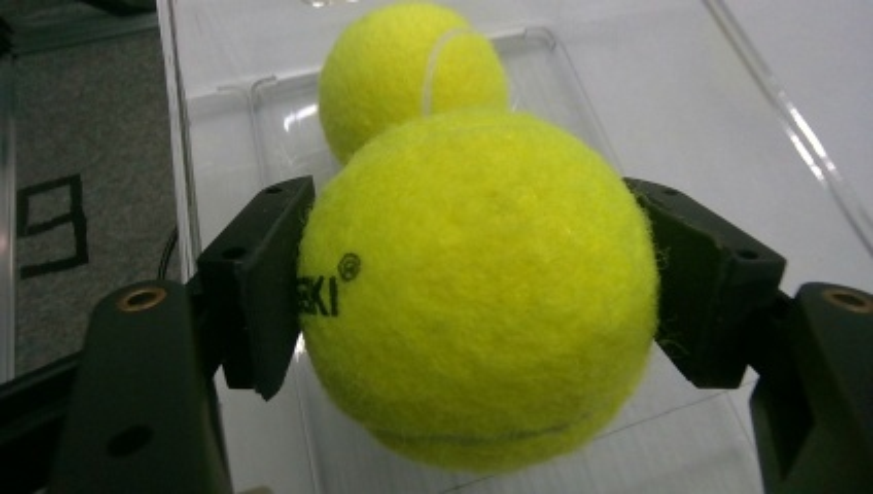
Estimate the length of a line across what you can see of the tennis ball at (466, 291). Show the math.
Actual size ≈ 6.5 cm
Opposite edges: (299, 291), (655, 291)
Size in pixels = 655 - 299 = 356 px
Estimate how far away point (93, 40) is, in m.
1.051
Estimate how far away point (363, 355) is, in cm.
7.5
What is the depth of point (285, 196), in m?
0.098
